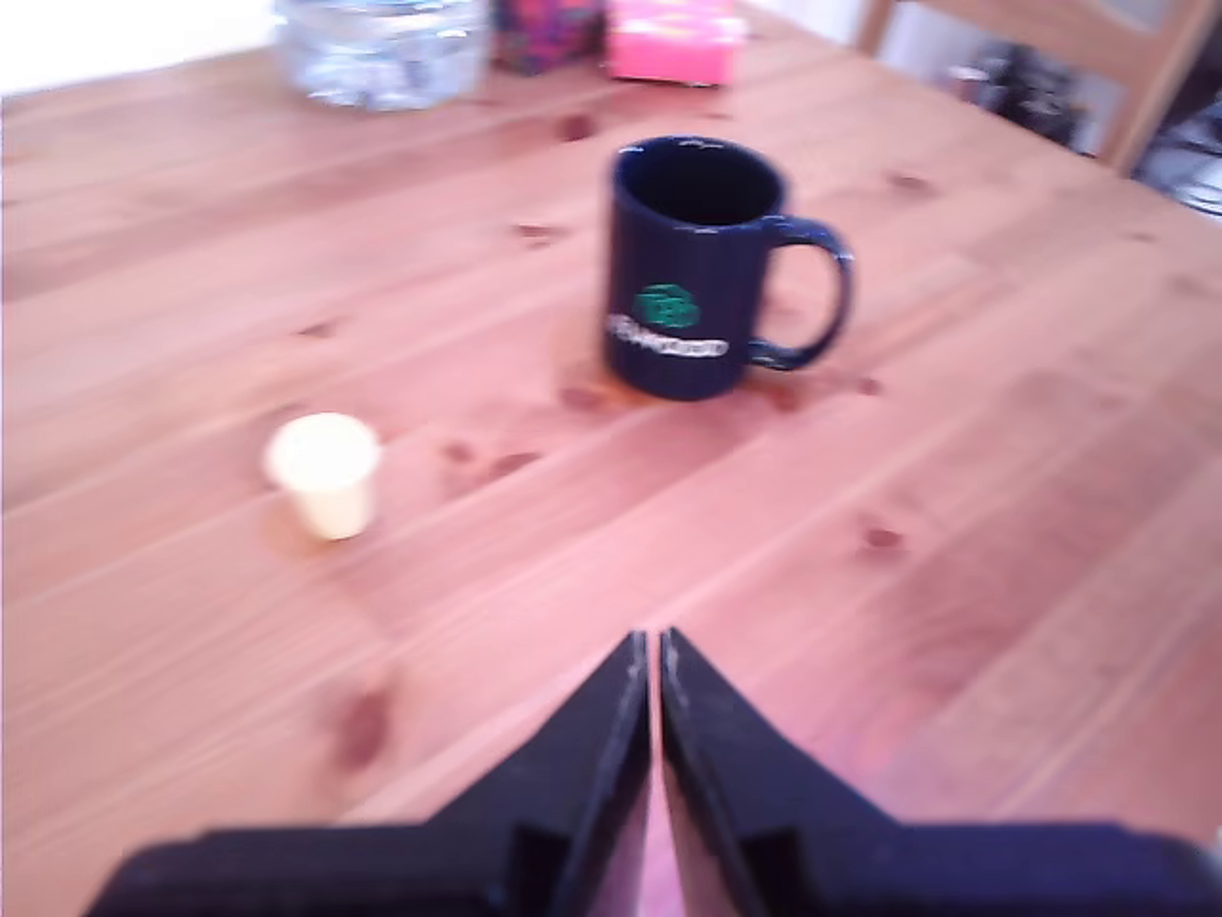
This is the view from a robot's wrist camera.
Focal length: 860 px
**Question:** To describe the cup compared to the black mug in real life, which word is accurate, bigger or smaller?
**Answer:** smaller

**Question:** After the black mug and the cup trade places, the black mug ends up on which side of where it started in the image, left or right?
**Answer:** left

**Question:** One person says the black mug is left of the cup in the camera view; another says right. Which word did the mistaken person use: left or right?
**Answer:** left

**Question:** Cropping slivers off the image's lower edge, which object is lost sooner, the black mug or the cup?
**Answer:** the cup

